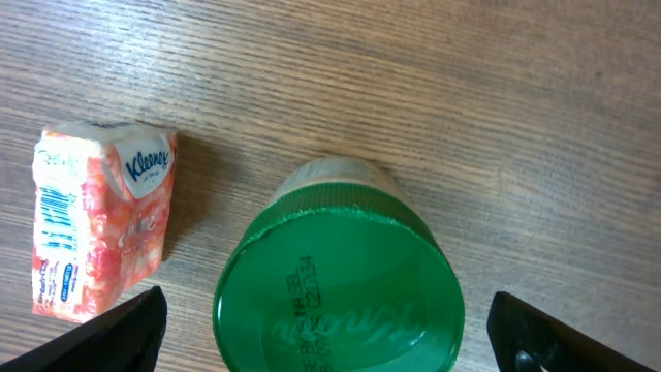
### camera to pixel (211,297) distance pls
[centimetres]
18.1

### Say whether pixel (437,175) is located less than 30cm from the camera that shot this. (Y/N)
Y

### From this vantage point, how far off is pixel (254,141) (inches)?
6.3

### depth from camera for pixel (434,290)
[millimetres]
78

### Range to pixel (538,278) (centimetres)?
17.1

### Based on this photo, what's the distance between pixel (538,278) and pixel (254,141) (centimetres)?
15.9

